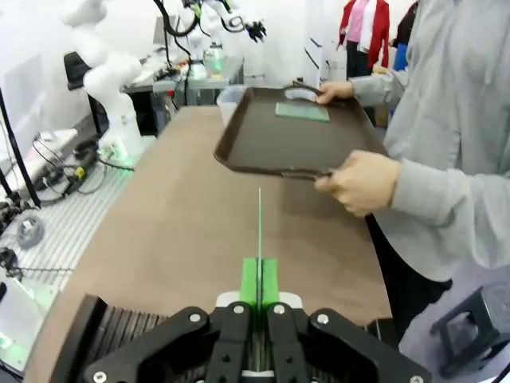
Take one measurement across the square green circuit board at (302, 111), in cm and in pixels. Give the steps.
Actual span ≈ 12.2 cm
Opposite edges: (275, 108), (328, 114)
Span in pixels = √((328 − 275)² + (114 − 108)²) = 53 px
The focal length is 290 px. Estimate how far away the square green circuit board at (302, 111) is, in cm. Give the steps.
Depth = focal length × actual span ÷ span in pixels = 290 × 12.2 ÷ 53 = 66.8 cm
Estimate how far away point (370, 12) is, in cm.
200.1
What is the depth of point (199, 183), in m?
0.706
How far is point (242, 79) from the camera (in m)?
2.747
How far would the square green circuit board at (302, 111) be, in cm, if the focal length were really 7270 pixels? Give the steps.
Depth = focal length × actual span ÷ span in pixels = 7270 × 12.2 ÷ 53 = 1673.5 cm
